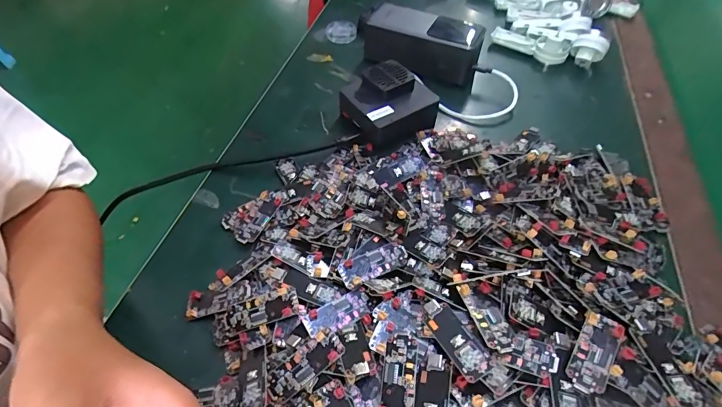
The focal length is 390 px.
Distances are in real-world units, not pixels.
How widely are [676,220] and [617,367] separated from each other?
18.4cm

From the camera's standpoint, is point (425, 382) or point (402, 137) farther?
point (402, 137)

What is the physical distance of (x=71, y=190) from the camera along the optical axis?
1.101 feet

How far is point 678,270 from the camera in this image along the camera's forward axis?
307mm

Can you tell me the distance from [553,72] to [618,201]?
24.1 cm

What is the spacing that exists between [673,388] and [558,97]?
33.4 cm

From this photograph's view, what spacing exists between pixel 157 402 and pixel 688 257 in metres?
0.378

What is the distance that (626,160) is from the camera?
0.379m

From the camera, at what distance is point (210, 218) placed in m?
0.331

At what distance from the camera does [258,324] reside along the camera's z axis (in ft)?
0.842

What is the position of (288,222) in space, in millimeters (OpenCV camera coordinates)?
(-60, 16, 320)

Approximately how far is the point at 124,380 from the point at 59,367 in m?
0.026

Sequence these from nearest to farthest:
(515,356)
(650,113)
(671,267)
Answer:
1. (515,356)
2. (671,267)
3. (650,113)

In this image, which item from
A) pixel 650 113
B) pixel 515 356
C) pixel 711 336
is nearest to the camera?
pixel 515 356

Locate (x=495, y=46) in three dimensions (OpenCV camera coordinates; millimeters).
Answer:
(176, -205, 510)

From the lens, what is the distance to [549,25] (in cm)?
49.6

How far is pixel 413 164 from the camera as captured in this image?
0.333 metres

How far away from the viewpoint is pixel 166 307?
0.931 feet

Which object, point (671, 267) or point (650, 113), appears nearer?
point (671, 267)

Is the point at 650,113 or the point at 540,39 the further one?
the point at 540,39

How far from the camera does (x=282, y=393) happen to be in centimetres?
23.2

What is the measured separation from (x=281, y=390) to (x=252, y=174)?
19.9 cm

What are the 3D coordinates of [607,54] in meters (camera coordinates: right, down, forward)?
(0.298, -0.180, 0.473)
